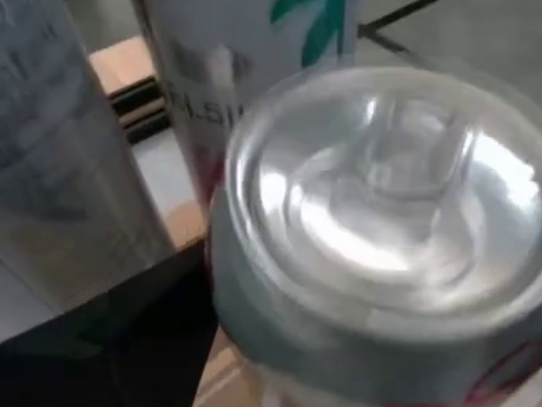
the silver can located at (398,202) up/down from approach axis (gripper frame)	Up 1.2 inches.
